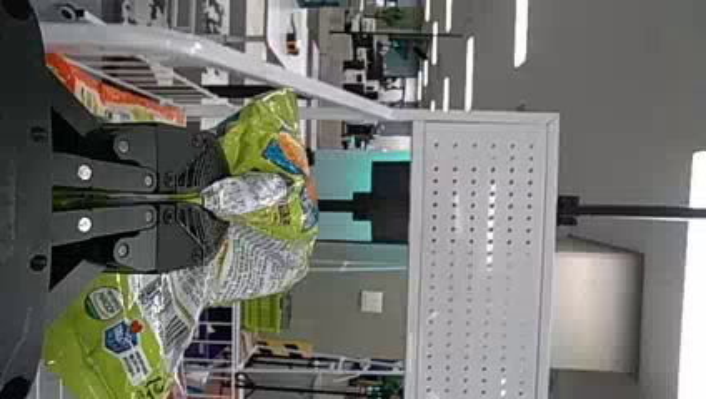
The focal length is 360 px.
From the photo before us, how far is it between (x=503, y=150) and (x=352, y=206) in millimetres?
943

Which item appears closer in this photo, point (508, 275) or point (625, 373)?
point (508, 275)

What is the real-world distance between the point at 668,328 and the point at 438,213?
213.8 cm

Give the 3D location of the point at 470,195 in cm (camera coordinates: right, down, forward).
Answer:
(15.9, -0.4, 48.8)

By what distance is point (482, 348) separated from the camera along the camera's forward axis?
1.606ft

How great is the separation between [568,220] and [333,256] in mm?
1310

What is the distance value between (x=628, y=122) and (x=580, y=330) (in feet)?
4.28

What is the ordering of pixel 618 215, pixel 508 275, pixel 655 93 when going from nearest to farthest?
pixel 508 275 → pixel 618 215 → pixel 655 93

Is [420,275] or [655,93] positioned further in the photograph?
[655,93]

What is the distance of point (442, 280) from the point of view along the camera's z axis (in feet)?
1.60

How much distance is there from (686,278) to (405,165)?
4.863 feet

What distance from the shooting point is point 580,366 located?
2.08 m

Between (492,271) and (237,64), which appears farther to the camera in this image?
(492,271)

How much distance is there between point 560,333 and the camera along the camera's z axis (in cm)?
208.6

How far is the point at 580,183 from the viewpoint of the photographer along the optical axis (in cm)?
266.4

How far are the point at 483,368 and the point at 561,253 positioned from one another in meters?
1.90

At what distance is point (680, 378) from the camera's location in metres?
1.72

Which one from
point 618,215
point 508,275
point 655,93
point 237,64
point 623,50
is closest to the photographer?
point 237,64

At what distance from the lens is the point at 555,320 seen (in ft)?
6.85

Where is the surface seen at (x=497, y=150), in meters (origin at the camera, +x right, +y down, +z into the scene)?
(0.194, -0.064, 0.485)

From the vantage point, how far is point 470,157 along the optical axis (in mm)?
487

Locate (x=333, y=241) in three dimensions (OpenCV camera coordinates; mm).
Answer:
(-118, 269, 2213)

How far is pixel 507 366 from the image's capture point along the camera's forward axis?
488 mm
